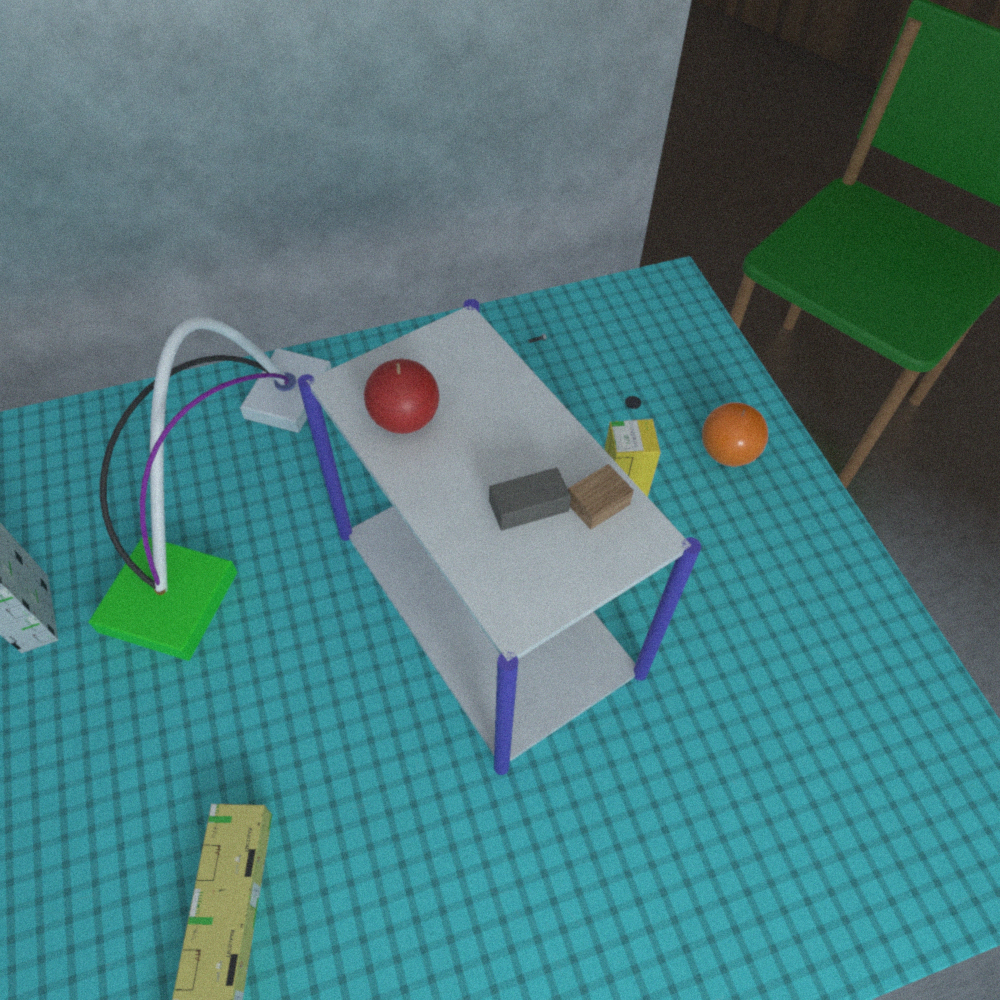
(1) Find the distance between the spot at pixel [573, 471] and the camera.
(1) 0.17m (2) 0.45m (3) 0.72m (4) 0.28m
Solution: 3
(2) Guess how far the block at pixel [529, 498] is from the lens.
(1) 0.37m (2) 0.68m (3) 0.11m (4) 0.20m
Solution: 2
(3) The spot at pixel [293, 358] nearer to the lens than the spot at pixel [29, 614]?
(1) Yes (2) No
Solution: 2
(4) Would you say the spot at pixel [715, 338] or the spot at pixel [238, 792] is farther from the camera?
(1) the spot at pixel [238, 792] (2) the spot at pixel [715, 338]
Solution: 2
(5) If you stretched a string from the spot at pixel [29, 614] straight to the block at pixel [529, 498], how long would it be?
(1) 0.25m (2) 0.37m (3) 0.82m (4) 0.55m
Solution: 4
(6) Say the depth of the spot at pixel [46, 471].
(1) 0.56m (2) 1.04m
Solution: 2
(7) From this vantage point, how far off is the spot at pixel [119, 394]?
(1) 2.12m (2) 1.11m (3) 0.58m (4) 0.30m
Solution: 2
